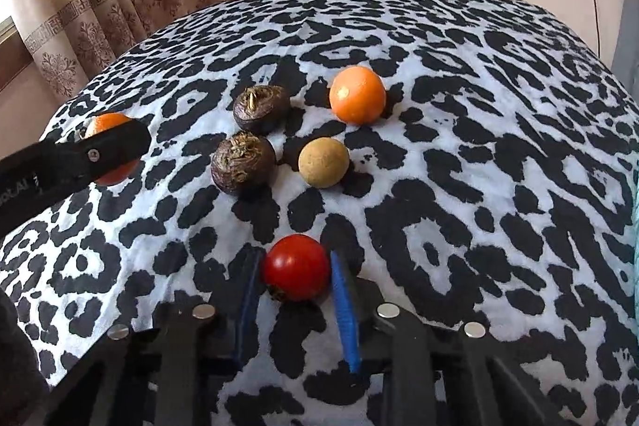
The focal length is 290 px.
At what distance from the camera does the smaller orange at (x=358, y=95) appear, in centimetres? Approximately 16.5 centimetres
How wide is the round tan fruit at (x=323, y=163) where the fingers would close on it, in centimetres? Approximately 2.7 centimetres
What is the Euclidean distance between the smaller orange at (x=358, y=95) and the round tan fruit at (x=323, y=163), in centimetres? Approximately 5.4 centimetres
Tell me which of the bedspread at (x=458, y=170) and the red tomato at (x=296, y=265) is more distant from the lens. The bedspread
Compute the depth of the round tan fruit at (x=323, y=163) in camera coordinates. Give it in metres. Approximately 0.145 metres
